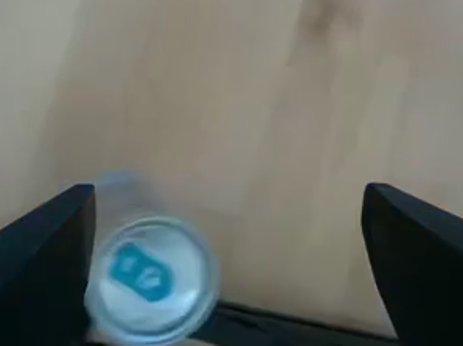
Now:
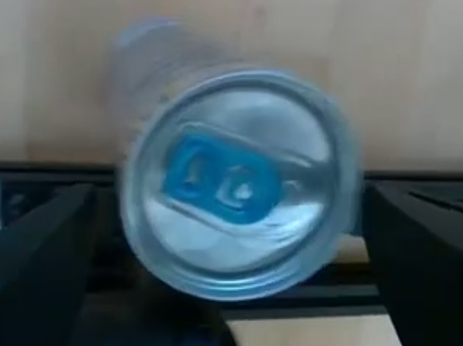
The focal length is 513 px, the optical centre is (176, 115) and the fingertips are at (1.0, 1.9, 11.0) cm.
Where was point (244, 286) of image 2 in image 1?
[150, 340]
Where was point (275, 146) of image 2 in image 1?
[172, 260]
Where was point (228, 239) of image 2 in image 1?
[143, 310]
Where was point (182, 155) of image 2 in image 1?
[123, 256]
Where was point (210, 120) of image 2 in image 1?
[142, 239]
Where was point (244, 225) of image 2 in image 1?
[152, 302]
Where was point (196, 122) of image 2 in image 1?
[133, 239]
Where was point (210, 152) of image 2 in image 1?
[139, 257]
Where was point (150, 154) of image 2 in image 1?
[107, 251]
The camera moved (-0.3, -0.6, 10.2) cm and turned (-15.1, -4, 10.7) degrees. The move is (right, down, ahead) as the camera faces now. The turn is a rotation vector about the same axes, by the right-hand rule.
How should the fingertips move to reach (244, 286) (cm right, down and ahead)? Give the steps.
In image 1: (150, 340)
Lens distortion: small
With the camera's turn undone = (150, 340) rotated by (15.1, 4, -10.7) degrees = (214, 191)
Disparity in y = 191 - 286 = -95 px
Pixels from centre = 191 - 115 = 76 px
Depth = (focal length · move down - pixels from centre · move ahead) / disparity = (513 · (-0.6) - 76 · 10.2) / (-95) = (-307.8 - 775.2) / (-95) = -1083 / (-95) = 11.4 cm
Right of the camera = (x - centre x) · depth / focal length = (244 - 176) · 11.4 / 513 = 1.5 cm
Down from the camera = (y - centre y) · depth / focal length = (286 - 115) · 11.4 / 513 = 3.8 cm
Offset = (right, down, depth) - fingertips = (1.5, 3.8, 11.4) - (1.0, 1.9, 11.0) = (0.5, 1.9, 0.4) cm
Between the fingers? no
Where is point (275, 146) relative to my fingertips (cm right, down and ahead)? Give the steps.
In image 1: (172, 260)
Lens distortion: small
With the camera's turn undone = (172, 260) rotated by (15.1, 4, -10.7) degrees = (221, 117)
Disparity in x = 221 - 275 = -54 px
Pixels from centre = 221 - 176 = 45 px
Depth = (focal length · move right - pixels from centre · move ahead) / disparity = (513 · (-0.3) - 45 · 10.2) / (-54) = (-153.9 - 459) / (-54) = -612.9 / (-54) = 11.3 cm
Right of the camera = (x - centre x) · depth / focal length = (275 - 176) · 11.3 / 513 = 2.2 cm
Down from the camera = (y - centre y) · depth / focal length = (146 - 115) · 11.3 / 513 = 0.7 cm
Offset = (right, down, depth) - fingertips = (2.2, 0.7, 11.3) - (1.0, 1.9, 11.0) = (1.2, -1.2, 0.3) cm
Between the fingers? maybe
